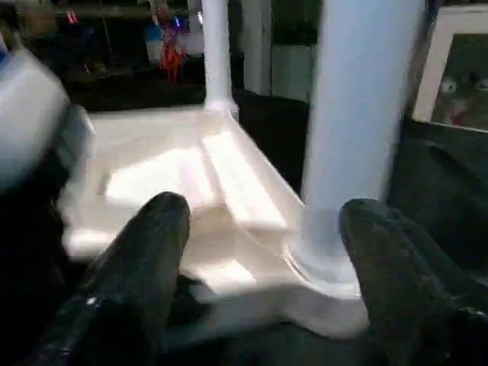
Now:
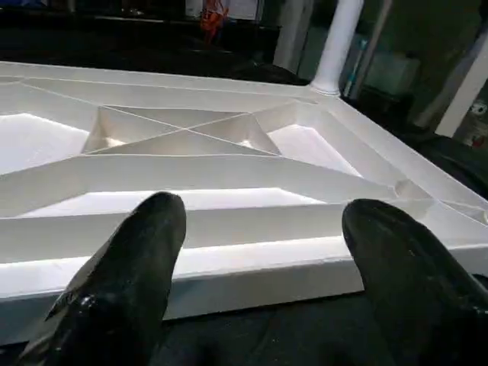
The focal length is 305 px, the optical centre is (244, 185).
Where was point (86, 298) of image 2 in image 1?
on the gripper
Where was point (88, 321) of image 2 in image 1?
on the gripper
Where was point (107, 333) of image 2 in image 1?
on the gripper
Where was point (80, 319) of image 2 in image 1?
on the gripper
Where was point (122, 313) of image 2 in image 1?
on the gripper
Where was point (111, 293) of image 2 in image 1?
on the gripper
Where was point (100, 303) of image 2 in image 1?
on the gripper
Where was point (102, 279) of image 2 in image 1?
on the gripper
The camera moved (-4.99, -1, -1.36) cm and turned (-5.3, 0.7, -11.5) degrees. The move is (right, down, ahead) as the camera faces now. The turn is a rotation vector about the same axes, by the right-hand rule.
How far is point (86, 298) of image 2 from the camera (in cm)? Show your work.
In image 1: it moves with the camera, so can't triangulate
Depth ≈ 5.7 cm
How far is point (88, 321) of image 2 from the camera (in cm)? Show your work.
In image 1: it moves with the camera, so can't triangulate
Depth ≈ 5.5 cm
